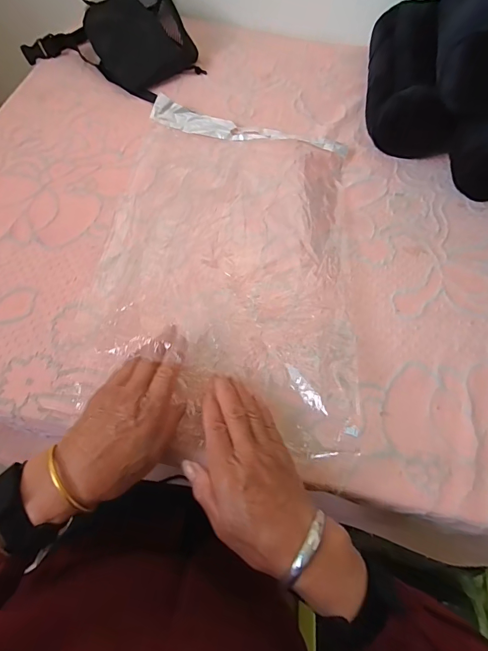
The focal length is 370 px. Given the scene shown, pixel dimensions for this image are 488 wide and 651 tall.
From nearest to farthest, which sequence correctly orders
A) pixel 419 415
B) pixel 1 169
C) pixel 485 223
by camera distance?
1. pixel 419 415
2. pixel 1 169
3. pixel 485 223

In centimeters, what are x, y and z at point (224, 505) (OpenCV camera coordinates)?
(-1.6, 14.1, 29.8)

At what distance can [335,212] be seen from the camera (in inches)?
19.67

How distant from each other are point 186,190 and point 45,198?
189mm

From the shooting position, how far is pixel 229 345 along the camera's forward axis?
398 mm

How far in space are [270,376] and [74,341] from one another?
211 mm

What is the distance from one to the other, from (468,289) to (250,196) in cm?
30.3

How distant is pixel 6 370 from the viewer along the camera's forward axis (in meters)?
0.37

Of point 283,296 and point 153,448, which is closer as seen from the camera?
point 153,448

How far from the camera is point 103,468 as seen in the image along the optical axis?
0.28 m

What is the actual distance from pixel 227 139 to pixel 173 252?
229mm

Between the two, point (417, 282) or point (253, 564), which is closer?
point (253, 564)

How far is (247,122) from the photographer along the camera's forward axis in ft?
1.90

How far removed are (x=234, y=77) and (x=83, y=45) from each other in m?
0.26

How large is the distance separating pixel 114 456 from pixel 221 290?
21.1 cm

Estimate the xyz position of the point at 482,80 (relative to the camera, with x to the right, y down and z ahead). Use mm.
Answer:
(291, -302, 455)

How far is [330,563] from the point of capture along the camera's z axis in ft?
0.93

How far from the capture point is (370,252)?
489 millimetres

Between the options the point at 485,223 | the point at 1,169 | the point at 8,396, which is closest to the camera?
the point at 8,396

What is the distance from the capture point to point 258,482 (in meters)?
0.30

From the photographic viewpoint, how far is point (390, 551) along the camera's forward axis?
0.80 metres

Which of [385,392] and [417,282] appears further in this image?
[417,282]

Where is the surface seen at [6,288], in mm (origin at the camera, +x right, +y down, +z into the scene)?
(-274, -43, 403)
